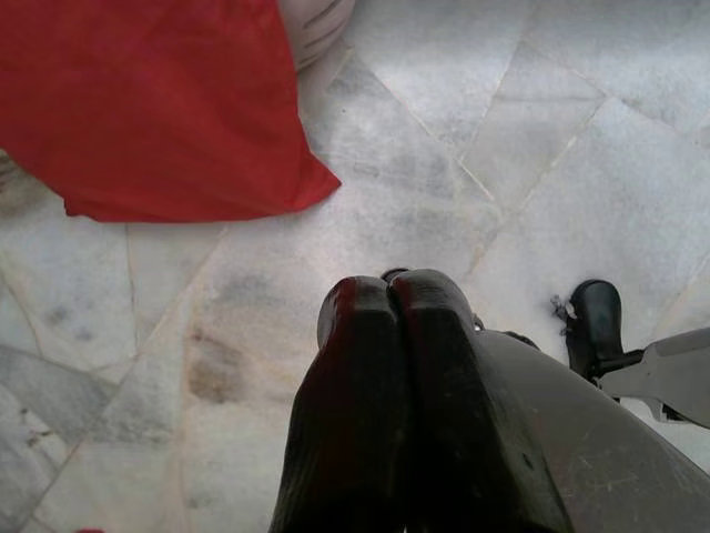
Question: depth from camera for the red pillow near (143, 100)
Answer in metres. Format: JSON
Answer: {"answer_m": 0.363}

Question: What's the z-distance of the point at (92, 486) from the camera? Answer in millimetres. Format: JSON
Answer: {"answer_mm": 681}

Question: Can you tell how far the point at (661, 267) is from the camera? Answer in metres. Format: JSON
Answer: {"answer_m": 0.615}

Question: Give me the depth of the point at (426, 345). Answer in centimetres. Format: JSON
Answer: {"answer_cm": 6.7}

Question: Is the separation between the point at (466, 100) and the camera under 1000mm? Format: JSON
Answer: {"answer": true}

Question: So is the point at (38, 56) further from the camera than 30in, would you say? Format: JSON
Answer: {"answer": false}

